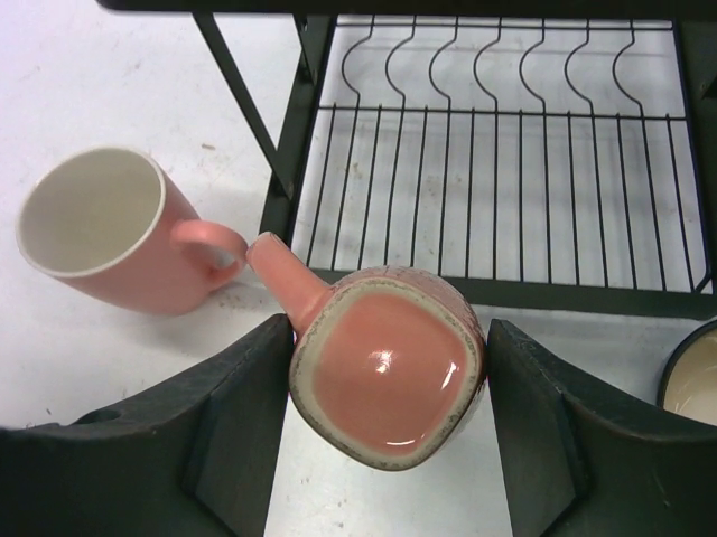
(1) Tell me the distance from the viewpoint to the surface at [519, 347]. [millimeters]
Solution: I'd say 113 mm.
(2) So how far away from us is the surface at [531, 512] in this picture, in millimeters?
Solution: Maybe 95 mm.
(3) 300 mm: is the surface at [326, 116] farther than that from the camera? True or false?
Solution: true
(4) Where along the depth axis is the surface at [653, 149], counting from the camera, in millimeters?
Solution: Maybe 344 mm.
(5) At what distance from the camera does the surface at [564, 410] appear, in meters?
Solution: It's roughly 0.08 m from the lens.
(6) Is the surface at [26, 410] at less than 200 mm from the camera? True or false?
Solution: false
